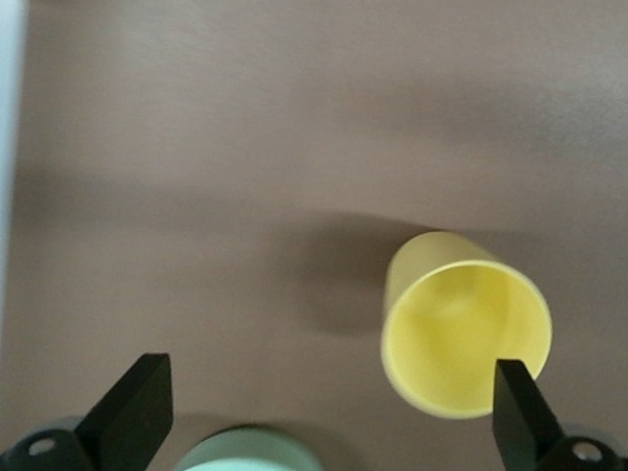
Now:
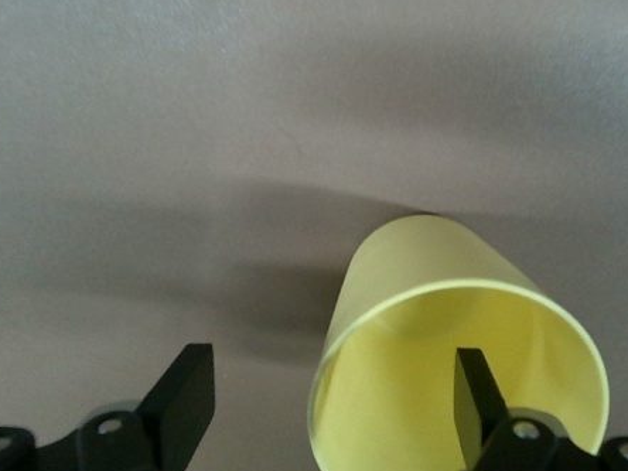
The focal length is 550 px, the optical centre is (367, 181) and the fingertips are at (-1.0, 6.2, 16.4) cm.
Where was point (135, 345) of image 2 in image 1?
[230, 317]
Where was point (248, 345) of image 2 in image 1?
[309, 317]
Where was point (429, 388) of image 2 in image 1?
[442, 337]
